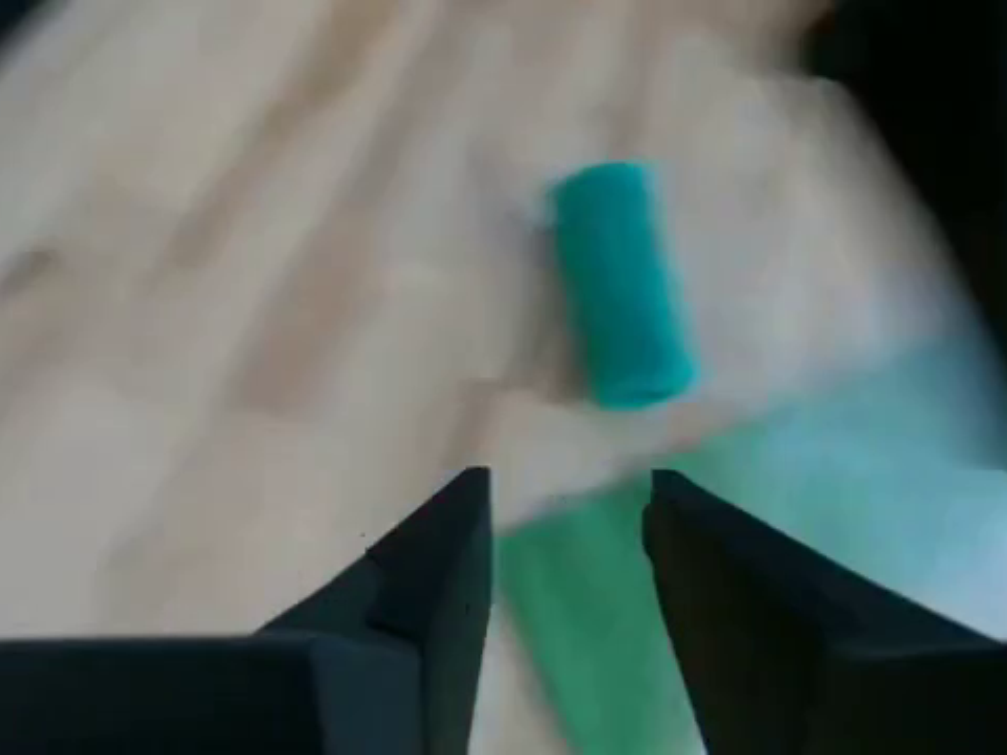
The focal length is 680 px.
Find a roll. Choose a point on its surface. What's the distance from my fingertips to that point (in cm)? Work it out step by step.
Where the fingertips would meet: pixel (577, 494), depth ≈ 10.9 cm
Roll: pixel (622, 284), depth ≈ 28.2 cm
Forward = object depth − fingertip depth = 28.2 − 10.9 = 17.3 cm
Right of the fingertips ≈ 3.5 cm
Down from the fingertips ≈ -5.8 cm
Total distance = √(forward² + right² + down²) = √(17.3² + 3.5² + (-5.8)²) = 18.6 cm
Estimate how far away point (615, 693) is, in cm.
24.8
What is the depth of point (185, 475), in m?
0.237
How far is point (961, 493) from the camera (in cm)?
33.1
